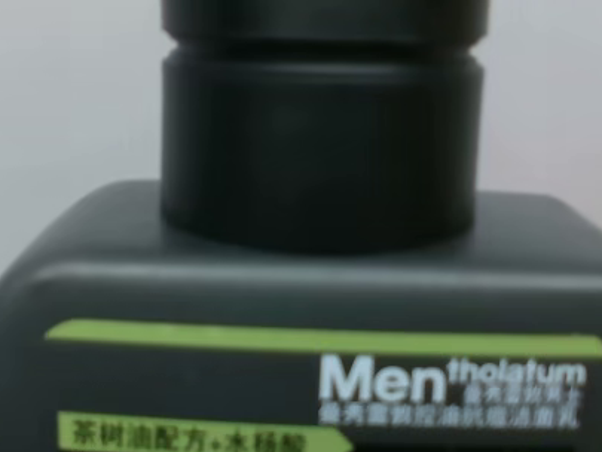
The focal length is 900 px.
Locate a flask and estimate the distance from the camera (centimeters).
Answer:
(312,403), 7.1 centimeters

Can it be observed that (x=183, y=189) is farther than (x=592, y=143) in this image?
No

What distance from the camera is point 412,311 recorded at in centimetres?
7.0

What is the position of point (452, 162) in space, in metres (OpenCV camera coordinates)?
(0.013, -0.005, 0.078)

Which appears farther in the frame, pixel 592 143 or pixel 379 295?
pixel 592 143

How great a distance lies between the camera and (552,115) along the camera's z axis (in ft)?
1.45

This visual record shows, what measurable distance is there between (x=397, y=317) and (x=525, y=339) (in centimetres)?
1.0

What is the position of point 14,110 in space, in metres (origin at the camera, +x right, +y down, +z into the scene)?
(-0.123, -0.049, 0.386)

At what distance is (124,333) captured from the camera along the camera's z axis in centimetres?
7.0

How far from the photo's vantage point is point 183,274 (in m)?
0.07

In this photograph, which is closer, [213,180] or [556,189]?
[213,180]

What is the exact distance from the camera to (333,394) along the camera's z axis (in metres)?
0.07

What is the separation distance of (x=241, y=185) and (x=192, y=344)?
0.045 feet

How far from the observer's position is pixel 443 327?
70 mm

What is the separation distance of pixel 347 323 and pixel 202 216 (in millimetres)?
16

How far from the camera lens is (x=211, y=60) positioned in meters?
0.07

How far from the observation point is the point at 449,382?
0.07 m
